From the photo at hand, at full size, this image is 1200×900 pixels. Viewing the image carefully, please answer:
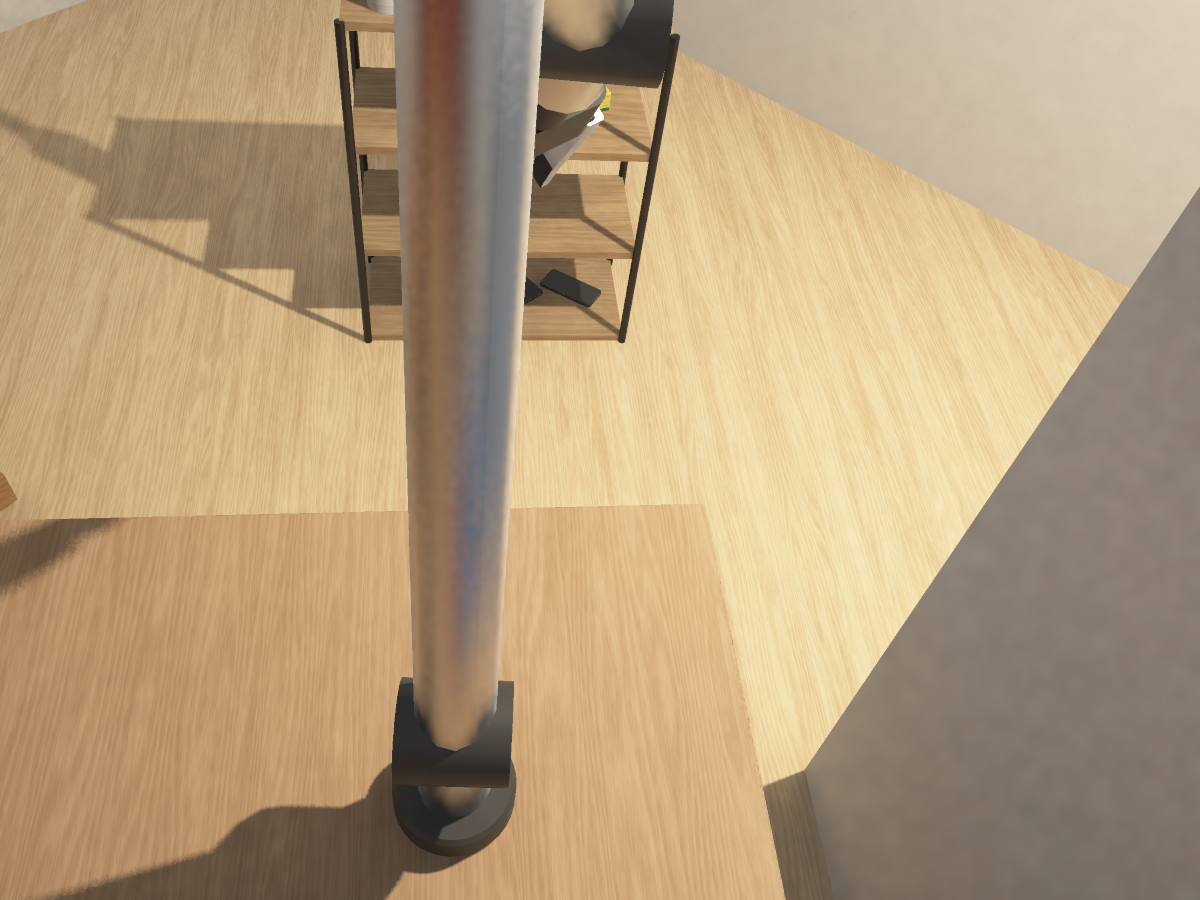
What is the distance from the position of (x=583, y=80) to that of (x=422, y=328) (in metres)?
0.21

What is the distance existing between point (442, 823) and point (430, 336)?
0.53 metres

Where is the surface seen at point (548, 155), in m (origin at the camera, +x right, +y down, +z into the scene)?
(-0.044, -0.250, 0.890)

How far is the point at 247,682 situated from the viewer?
38.89 inches

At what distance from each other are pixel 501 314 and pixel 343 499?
1.72 m

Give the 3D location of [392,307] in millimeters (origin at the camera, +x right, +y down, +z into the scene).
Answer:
(-496, -341, 2504)

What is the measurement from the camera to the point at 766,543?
87.19 inches

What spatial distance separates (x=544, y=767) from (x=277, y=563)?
346 mm

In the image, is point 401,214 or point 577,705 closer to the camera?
point 401,214

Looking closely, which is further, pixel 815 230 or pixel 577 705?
pixel 815 230

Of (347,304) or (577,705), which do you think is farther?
(347,304)

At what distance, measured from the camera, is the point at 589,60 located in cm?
61.7

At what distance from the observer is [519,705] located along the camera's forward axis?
1003mm

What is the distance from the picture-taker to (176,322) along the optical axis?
2.42m

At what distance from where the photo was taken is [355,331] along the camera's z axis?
2.47 meters

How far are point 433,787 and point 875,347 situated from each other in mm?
2028

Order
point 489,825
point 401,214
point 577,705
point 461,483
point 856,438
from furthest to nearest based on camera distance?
point 856,438, point 577,705, point 489,825, point 461,483, point 401,214

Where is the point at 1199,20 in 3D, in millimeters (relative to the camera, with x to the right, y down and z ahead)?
(1378, -988, 2407)

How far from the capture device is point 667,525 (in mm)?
1153

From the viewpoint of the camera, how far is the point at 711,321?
8.594 feet

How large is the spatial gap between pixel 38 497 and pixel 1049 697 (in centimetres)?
188.1

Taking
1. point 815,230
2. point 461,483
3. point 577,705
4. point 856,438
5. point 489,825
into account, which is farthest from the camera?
point 815,230

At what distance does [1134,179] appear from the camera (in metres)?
2.71
